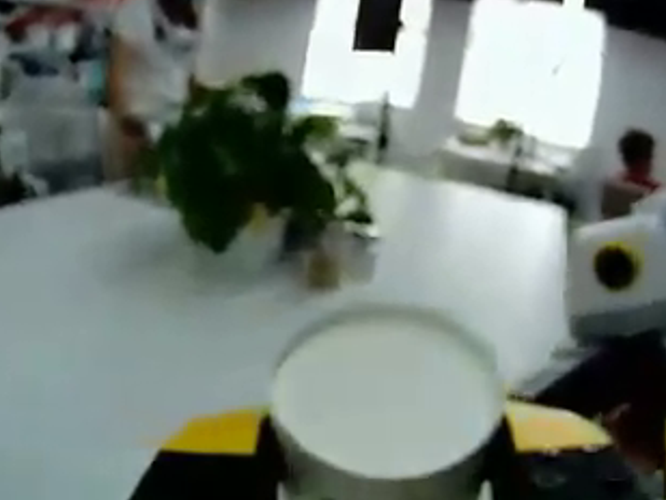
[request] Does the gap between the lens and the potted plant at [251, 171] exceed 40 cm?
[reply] yep
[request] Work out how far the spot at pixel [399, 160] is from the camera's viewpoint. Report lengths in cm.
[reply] ~540.9 cm
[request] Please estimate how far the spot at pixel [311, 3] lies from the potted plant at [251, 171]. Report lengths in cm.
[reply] ~549.5 cm
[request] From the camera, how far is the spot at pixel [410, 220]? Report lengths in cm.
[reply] ~125.0 cm
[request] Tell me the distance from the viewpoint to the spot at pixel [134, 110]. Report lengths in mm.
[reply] ~1242 mm
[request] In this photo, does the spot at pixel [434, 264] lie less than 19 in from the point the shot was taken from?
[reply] nope
